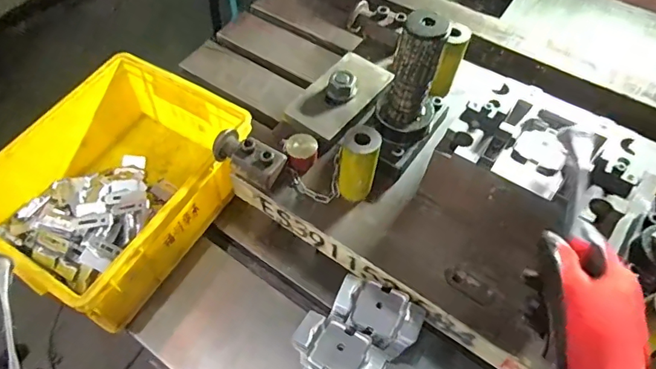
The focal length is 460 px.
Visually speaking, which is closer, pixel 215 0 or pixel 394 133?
pixel 394 133

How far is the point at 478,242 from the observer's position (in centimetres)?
54.8

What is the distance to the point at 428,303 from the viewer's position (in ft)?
1.690

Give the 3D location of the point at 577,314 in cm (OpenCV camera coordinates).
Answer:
(17.4, 9.2, 34.5)

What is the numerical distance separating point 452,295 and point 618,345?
20.6cm

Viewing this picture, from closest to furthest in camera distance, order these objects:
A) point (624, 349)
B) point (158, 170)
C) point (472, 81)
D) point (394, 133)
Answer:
1. point (624, 349)
2. point (394, 133)
3. point (472, 81)
4. point (158, 170)

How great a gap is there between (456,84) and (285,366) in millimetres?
449

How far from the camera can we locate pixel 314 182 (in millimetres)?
588

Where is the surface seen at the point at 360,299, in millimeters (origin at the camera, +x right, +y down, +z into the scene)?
(35, 127, 514)

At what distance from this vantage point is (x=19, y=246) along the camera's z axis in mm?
605

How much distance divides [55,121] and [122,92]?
11.7 centimetres

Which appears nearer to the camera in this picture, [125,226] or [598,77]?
[125,226]

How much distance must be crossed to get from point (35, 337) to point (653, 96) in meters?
1.765

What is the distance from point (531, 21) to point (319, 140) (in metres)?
0.780

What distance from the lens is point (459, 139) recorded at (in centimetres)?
51.4

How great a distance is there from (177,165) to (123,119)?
0.117 meters

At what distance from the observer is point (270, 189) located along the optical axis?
0.564 m

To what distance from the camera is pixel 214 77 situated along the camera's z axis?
0.888m

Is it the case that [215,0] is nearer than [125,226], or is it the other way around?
[125,226]

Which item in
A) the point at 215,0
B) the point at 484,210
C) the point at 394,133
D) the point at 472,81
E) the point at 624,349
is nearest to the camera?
the point at 624,349

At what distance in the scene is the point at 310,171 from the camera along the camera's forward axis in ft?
1.939

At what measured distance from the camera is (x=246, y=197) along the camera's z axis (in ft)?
1.977

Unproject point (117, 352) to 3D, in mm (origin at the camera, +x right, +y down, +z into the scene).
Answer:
(-786, 629, 1641)
